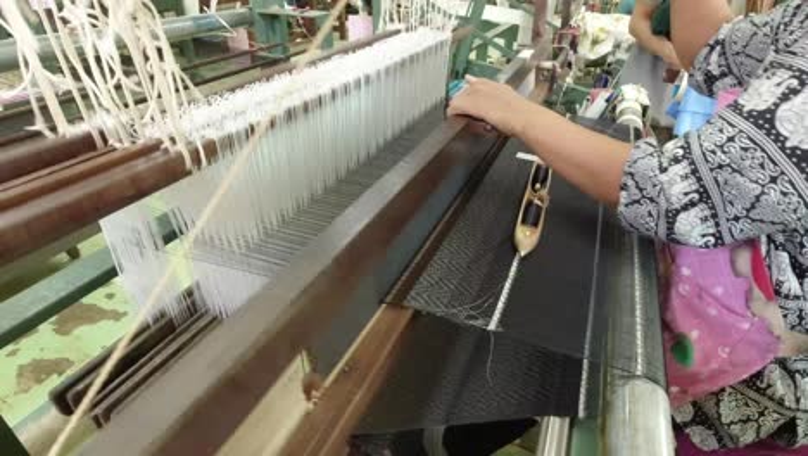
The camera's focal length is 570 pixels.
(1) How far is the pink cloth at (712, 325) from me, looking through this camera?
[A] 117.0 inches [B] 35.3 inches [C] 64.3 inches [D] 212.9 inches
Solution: [B] 35.3 inches
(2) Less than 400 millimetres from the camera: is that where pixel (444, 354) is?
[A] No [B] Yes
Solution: [A] No
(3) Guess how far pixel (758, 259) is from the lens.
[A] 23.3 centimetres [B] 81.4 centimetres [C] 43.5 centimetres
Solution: [B] 81.4 centimetres
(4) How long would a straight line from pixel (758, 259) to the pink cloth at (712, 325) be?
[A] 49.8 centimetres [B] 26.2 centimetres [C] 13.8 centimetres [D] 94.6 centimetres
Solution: [C] 13.8 centimetres
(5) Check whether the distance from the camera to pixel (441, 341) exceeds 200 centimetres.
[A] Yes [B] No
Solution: [B] No
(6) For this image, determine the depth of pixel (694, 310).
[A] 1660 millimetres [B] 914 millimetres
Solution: [B] 914 millimetres
